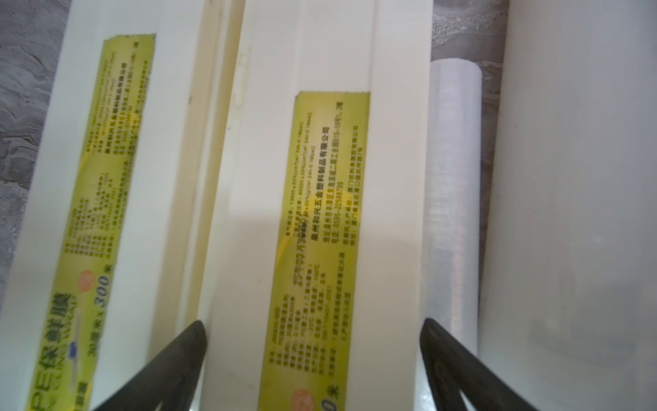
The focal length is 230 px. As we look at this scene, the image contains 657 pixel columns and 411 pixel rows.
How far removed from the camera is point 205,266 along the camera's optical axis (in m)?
0.104

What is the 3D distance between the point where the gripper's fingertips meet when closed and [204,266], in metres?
0.057

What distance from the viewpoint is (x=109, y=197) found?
10.2 cm

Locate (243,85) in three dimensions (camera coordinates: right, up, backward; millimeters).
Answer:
(-32, 49, -103)

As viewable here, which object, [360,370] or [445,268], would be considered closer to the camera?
[360,370]

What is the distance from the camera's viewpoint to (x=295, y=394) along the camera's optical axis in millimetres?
81

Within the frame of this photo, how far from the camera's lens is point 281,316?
8.5cm

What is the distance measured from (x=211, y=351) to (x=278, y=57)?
11.5 centimetres

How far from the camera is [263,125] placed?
9.7cm

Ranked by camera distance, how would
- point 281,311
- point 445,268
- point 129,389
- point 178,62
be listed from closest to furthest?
point 129,389, point 281,311, point 178,62, point 445,268

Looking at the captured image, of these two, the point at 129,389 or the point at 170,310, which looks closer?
the point at 129,389

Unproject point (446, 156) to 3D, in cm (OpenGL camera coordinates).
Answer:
(9.4, 3.1, -16.5)

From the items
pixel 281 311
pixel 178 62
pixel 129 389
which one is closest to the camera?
pixel 129 389

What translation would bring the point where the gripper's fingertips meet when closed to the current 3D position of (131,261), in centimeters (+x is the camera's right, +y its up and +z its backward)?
(-7.8, 2.8, -0.1)

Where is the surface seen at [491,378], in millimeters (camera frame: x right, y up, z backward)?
(49, -46, -64)

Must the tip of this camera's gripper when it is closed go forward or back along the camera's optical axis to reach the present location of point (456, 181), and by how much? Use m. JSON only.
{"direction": "forward", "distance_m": 0.067}

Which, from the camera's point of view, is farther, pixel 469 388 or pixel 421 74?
pixel 421 74

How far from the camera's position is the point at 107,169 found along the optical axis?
105 mm

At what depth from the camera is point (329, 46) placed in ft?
0.317

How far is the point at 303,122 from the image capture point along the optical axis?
0.094 metres

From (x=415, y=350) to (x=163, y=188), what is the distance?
0.114 m

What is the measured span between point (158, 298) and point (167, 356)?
2.6cm

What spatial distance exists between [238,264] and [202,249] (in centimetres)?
2.5

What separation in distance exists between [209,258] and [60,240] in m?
0.067

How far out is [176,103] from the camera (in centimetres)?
10.3

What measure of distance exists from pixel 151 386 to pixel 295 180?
7.3cm

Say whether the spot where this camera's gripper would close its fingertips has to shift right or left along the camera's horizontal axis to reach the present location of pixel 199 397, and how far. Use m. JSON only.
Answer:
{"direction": "left", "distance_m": 0.044}
